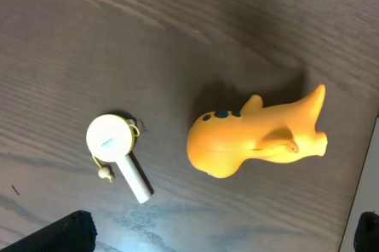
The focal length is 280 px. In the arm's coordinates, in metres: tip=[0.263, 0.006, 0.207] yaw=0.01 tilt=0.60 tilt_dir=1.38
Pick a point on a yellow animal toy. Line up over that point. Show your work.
Yellow animal toy: at (253, 135)
Spot straight below the gripper: (193, 183)
Offset right in the image ≈ 0.052 m
Offset up in the image ≈ 0.047 m
Image right, in the arm's axes = (cos(yaw), sin(yaw)) = (cos(0.01), sin(0.01)) = (1.000, 0.010)
Image up, in the arm's axes = (-sin(yaw), cos(yaw)) = (-0.010, 1.000)
Move = offset right × image right + offset up × image up = 0.052 × (1.000, 0.010) + 0.047 × (-0.010, 1.000) = (0.052, 0.048) m
Goal = tip + move = (0.263, 0.006) + (0.052, 0.048) = (0.315, 0.054) m
Distance to move = √(0.052² + 0.048²) = 0.071 m
Lined up to begin with (within 0.02 m)? 0.071 ≥ 0.02, so no
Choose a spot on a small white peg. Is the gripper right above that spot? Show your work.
Small white peg: at (112, 138)
Spot straight below the gripper: (193, 183)
Offset right in the image ≈ -0.087 m
Offset up in the image ≈ 0.048 m
Image right, in the arm's axes = (cos(yaw), sin(yaw)) = (cos(0.01), sin(0.01)) = (1.000, 0.010)
Image up, in the arm's axes = (-sin(yaw), cos(yaw)) = (-0.010, 1.000)
Move = offset right × image right + offset up × image up = -0.087 × (1.000, 0.010) + 0.048 × (-0.010, 1.000) = (-0.087, 0.047) m
Goal = tip + move = (0.263, 0.006) + (-0.087, 0.047) = (0.176, 0.053) m
Distance to move = √((-0.087)² + 0.047²) = 0.099 m
Lined up (within 0.02 m)? 0.099 ≥ 0.02, so no
